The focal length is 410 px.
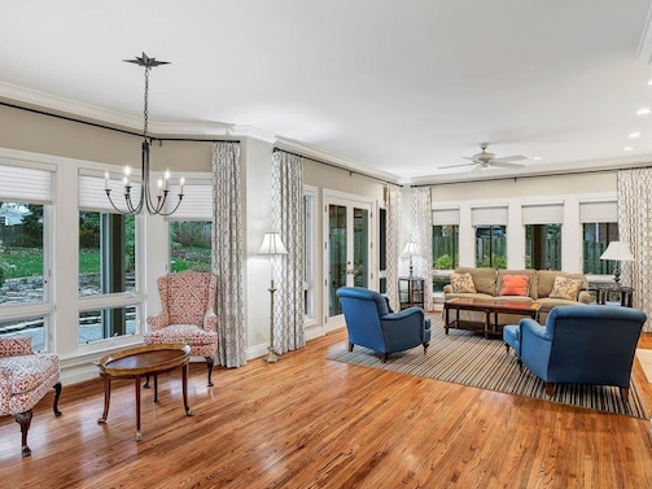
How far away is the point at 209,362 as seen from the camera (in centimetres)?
409

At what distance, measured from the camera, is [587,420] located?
11.6ft

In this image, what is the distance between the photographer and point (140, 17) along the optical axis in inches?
99.7

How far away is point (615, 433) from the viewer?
10.8 feet

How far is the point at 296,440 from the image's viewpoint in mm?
3009

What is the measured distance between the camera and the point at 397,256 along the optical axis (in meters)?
8.56

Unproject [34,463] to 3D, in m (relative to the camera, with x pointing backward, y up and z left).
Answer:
(-2.55, -1.47, 1.96)

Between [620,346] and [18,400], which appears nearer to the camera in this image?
[18,400]

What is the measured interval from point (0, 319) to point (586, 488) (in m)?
4.78

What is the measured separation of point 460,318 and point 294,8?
5794 millimetres

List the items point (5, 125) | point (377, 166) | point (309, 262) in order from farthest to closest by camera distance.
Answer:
point (377, 166), point (309, 262), point (5, 125)

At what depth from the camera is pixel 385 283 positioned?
27.7 feet

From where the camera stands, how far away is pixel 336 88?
3.84 meters

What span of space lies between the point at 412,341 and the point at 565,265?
13.8 ft

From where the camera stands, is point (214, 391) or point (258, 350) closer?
point (214, 391)

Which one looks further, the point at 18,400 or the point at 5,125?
the point at 5,125

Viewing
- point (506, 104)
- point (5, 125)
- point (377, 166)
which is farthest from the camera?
point (377, 166)

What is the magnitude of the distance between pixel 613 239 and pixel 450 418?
19.1 ft

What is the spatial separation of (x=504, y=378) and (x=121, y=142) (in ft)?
16.5

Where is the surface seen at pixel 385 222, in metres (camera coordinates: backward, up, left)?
(-8.36, 0.44, -1.18)

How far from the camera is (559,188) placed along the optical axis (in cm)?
788

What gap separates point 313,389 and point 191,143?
3233 millimetres

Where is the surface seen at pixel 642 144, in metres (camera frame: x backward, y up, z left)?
(-6.29, 1.43, -4.52)
